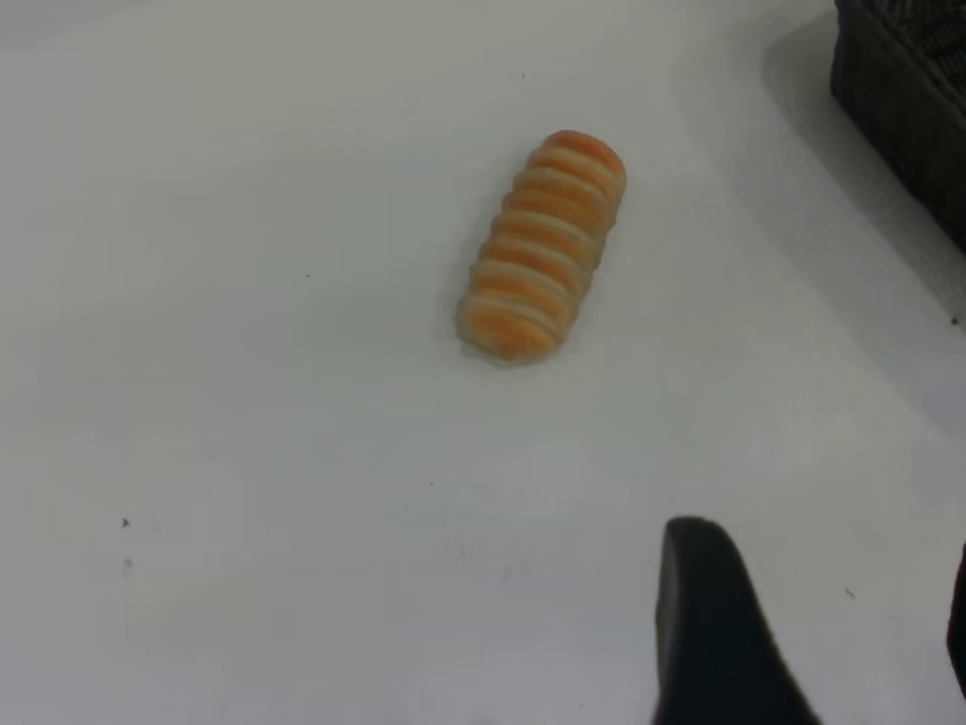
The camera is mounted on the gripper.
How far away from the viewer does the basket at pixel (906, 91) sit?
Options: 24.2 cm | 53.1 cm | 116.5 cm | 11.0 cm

53.1 cm

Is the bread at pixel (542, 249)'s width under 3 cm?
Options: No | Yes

No

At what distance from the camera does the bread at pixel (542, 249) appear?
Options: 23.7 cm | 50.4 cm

50.4 cm

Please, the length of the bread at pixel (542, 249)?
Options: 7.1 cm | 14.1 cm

14.1 cm

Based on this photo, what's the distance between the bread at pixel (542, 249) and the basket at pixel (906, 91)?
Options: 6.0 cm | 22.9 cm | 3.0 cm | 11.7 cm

22.9 cm

